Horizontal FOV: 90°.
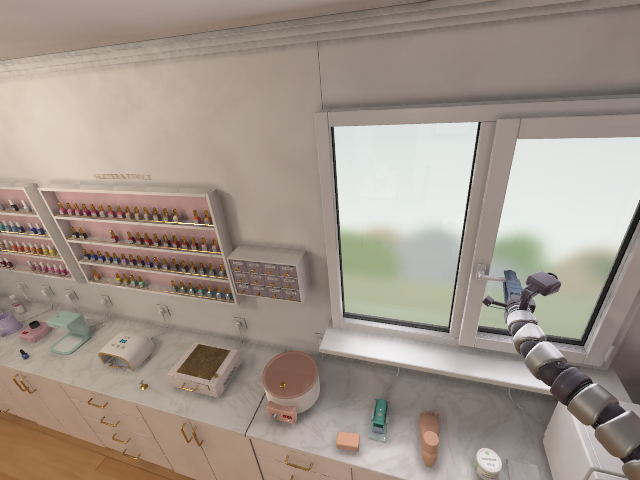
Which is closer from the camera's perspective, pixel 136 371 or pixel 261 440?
pixel 261 440

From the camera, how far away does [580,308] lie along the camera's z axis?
49.88 inches

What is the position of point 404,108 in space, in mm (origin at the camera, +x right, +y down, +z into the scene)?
(273, -425, 1042)

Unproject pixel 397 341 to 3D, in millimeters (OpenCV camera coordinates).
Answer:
(363, 476, 1510)

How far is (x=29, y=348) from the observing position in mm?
2131

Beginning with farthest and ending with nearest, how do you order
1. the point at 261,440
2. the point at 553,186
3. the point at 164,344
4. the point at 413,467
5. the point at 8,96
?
1. the point at 164,344
2. the point at 8,96
3. the point at 261,440
4. the point at 413,467
5. the point at 553,186

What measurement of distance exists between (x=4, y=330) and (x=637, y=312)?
3.580 m

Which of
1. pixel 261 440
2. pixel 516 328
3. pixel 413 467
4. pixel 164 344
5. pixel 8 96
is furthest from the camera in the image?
pixel 164 344

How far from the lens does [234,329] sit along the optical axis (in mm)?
1996

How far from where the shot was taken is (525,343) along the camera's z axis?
885 mm

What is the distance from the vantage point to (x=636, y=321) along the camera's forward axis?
1.232 meters

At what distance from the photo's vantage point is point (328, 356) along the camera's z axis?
1.859 metres

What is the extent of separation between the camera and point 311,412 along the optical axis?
1.578 metres

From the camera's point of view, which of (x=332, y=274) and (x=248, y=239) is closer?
(x=332, y=274)

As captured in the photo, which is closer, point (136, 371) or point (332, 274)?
point (332, 274)

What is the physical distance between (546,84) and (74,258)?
2.618m

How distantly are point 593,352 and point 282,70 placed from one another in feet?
5.205

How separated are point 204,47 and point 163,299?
1.509 m

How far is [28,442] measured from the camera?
2465mm

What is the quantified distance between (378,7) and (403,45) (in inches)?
5.26

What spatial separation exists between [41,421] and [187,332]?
4.805ft

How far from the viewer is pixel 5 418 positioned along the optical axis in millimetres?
2662

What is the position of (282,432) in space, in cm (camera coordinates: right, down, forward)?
(-17.5, 89.9, 150.4)
